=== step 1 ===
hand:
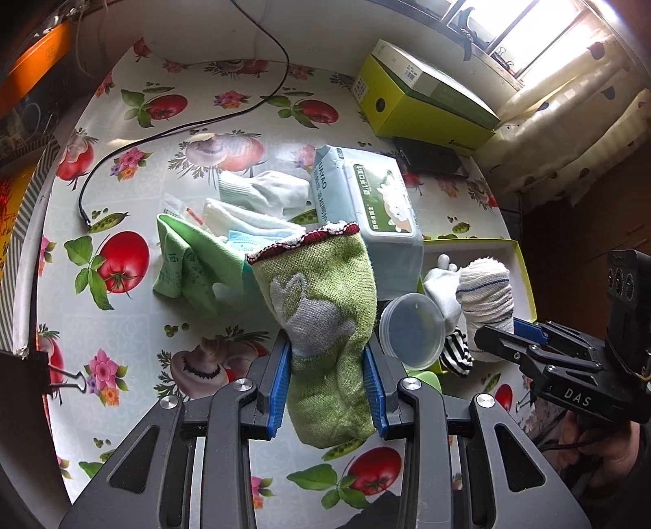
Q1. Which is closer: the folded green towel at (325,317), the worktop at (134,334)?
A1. The folded green towel.

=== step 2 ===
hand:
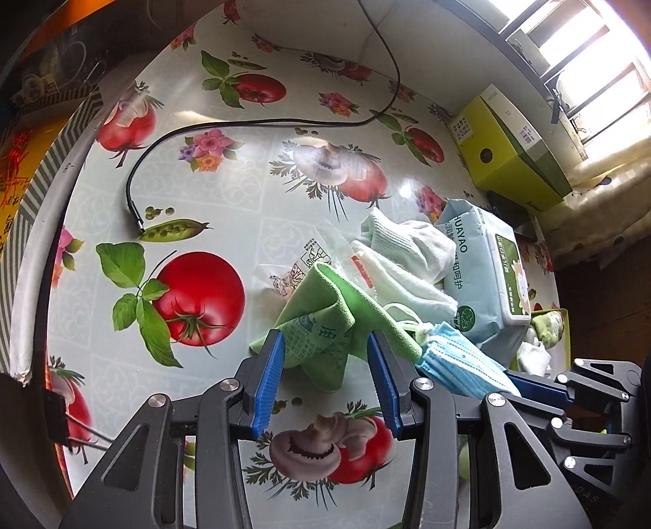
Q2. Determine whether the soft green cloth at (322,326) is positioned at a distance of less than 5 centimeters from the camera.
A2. No.

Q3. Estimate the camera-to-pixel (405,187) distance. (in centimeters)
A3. 26.2 centimeters.

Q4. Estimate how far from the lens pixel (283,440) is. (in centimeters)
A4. 15.0 centimeters.

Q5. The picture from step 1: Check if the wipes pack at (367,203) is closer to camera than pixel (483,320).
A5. No.

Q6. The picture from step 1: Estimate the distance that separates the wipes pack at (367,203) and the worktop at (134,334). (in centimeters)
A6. 25.6 centimeters.

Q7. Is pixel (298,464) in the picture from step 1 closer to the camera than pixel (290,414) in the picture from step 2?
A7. No.

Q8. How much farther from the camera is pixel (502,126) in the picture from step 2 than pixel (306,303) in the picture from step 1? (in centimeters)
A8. 16.0 centimeters.

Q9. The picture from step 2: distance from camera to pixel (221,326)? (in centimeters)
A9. 16.1 centimeters.

